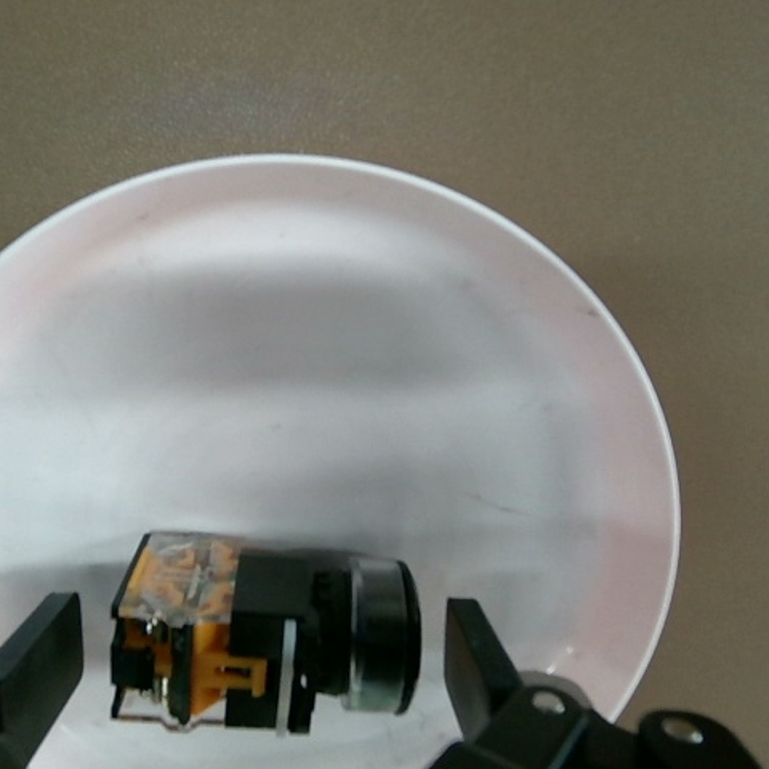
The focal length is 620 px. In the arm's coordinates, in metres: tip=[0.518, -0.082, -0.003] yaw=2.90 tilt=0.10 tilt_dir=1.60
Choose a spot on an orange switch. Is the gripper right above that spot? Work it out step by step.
Orange switch: pixel (258, 628)
Where the gripper would land: (269, 612)
Gap right in the image ≈ -0.001 m
Gap up in the image ≈ 0.016 m, after correcting for the viewing angle (in raw pixels, the point is below the landing spot)
Image right, in the arm's axes = (cos(yaw), sin(yaw)) = (cos(2.90), sin(2.90)) = (-0.971, 0.239)
Image up, in the arm's axes = (-sin(yaw), cos(yaw)) = (-0.239, -0.971)
Move = gap right · image right + gap up · image up = -0.001 · (-0.971, 0.239) + 0.016 · (-0.239, -0.971) = (-0.003, -0.016) m
Goal = tip + move = (0.518, -0.082) + (-0.003, -0.016) = (0.515, -0.098) m
Length of the move = √((-0.003)² + (-0.016)²) = 0.016 m
Lined up (within 0.02 m)? 0.016 < 0.02, so yes
